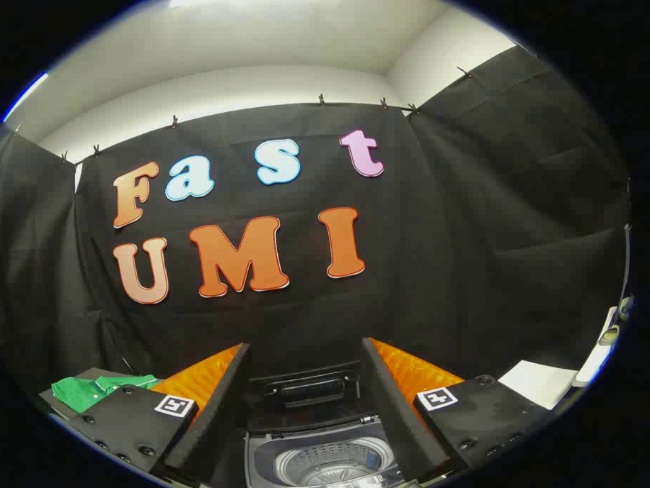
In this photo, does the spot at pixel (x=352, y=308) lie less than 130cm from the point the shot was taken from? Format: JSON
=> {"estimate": true}
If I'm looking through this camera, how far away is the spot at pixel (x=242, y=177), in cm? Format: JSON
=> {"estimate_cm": 90.7}
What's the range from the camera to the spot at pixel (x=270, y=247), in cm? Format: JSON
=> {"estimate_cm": 90.3}
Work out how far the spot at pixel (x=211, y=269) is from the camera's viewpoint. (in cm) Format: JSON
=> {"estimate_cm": 83.1}
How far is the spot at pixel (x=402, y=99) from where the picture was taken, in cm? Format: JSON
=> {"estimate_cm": 122.3}
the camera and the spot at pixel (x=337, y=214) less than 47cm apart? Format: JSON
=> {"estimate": false}
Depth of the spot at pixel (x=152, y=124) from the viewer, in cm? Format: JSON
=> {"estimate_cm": 80.4}
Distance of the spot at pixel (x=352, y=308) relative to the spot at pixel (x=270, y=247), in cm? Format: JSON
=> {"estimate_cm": 46.2}
